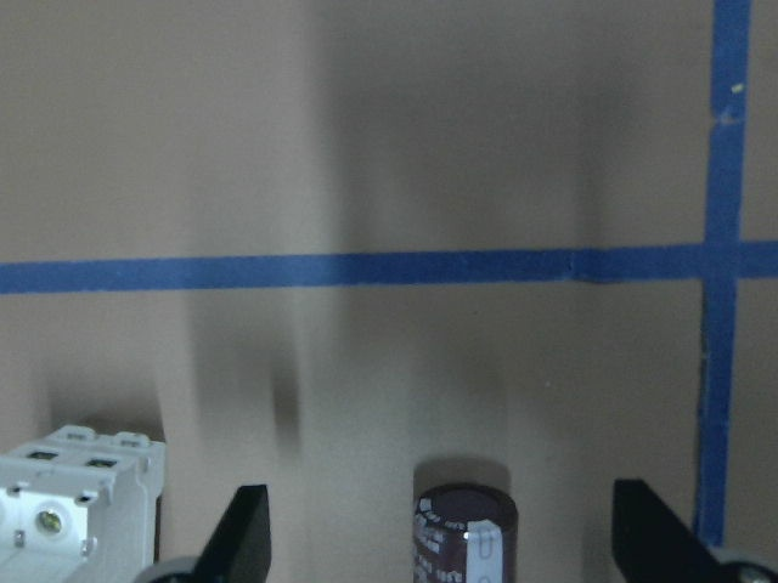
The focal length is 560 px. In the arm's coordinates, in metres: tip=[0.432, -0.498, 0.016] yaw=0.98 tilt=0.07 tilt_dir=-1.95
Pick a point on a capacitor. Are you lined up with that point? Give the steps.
Capacitor: pixel (466, 522)
Where the gripper would land: (435, 482)
Offset right in the image ≈ 0.009 m
Offset up in the image ≈ -0.005 m
Image right, in the arm's axes = (cos(yaw), sin(yaw)) = (cos(0.98), sin(0.98)) = (0.557, 0.830)
Image up, in the arm's axes = (-sin(yaw), cos(yaw)) = (-0.830, 0.557)
Move = offset right × image right + offset up × image up = 0.009 × (0.557, 0.830) + (-0.005) × (-0.830, 0.557) = (0.009, 0.005) m
Target = tip + move = (0.432, -0.498) + (0.009, 0.005) = (0.441, -0.493) m
Distance to move = √(0.009² + 0.005²) = 0.010 m
Lined up (within 0.02 m)? 0.010 < 0.02, so yes
